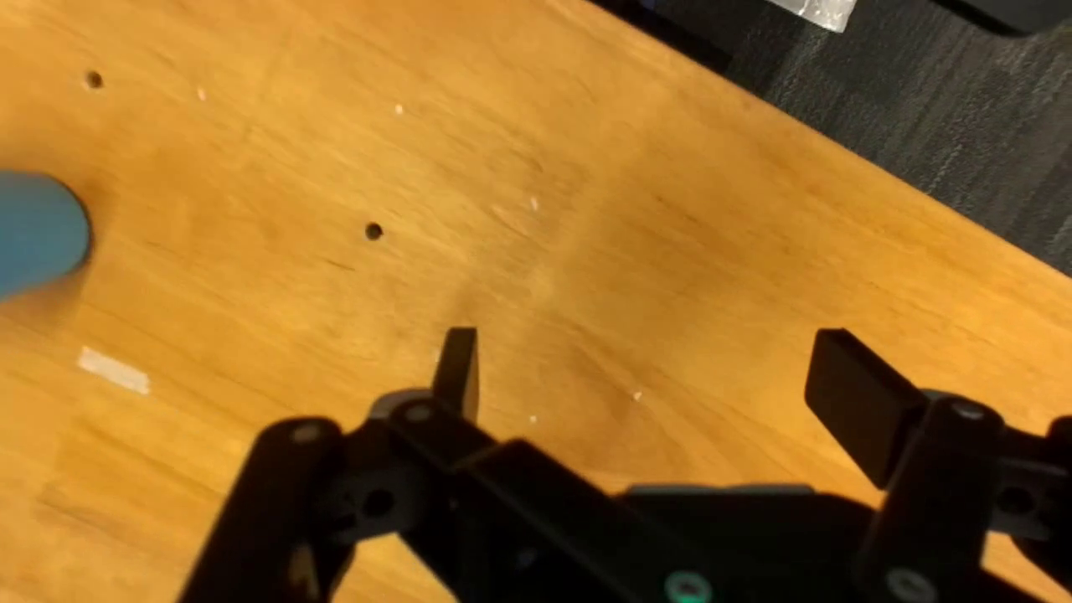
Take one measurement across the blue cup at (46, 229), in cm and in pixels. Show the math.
True size ≈ 5.5 cm
Edges: (46, 175), (46, 284)
Size in pixels = 284 - 175 = 109 px
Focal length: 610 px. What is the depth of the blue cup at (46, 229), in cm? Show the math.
Depth = focal length * true size / size in pixels = 610 * 5.5 / 109 = 30.8 cm
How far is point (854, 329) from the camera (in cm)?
32.4
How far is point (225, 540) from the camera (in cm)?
8.2
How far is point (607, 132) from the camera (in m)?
0.309
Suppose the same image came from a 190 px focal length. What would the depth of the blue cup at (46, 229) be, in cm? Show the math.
Depth = focal length * true size / size in pixels = 190 * 5.5 / 109 = 9.6 cm
